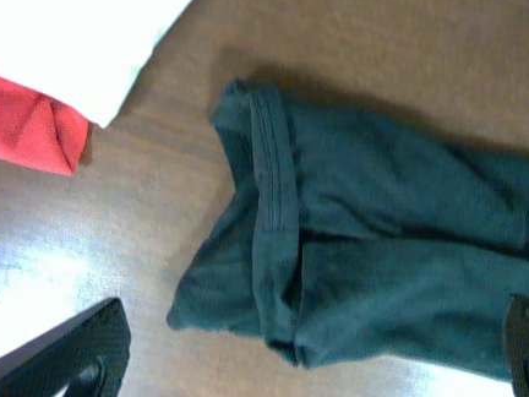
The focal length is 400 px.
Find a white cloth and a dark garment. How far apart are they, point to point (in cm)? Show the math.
White cloth: at (56, 21), depth: about 21.5 cm
Dark garment: at (383, 235), depth: about 27.2 cm
Gap in the image plane: about 22.6 cm
Depth gap = 27.2 - 21.5 = 5.7 cm
Total distance = sqrt(gap in the image plane^2 + depth gap^2) = sqrt(22.6^2 + 5.7^2) = 23.3 cm
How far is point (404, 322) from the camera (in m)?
0.278
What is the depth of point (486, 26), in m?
0.271
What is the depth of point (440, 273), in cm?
26.6
